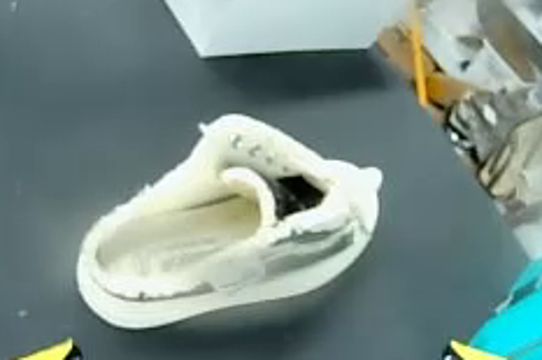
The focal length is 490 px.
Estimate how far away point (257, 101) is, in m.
0.513
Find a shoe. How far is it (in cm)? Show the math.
Position in the image: (257, 221)
Endpoints: (206, 126), (245, 302)
Size in pixels = sqrt((245 - 206)^2 + (302 - 126)^2) = 180 px
True size ≈ 12.4 cm
Depth = focal length * true size / size in pixels = 490 * 12.4 / 180 = 33.8 cm
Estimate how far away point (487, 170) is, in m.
1.737
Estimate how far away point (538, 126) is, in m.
1.628
